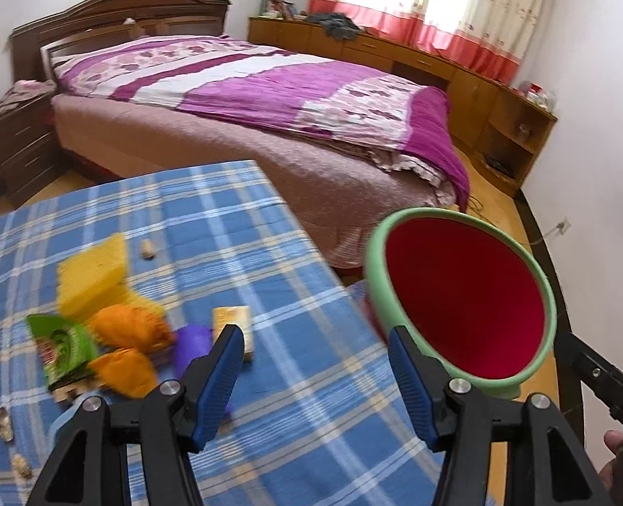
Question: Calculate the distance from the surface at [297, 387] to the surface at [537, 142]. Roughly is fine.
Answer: approx. 2483 mm

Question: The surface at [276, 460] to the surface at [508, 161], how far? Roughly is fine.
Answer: approx. 2771 mm

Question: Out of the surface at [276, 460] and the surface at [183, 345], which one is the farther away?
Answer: the surface at [183, 345]

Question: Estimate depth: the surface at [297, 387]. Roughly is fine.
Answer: approx. 198 mm

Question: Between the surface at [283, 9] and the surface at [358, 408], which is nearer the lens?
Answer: the surface at [358, 408]

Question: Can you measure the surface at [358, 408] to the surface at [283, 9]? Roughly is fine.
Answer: approx. 3700 mm

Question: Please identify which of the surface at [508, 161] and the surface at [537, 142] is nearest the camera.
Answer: the surface at [537, 142]

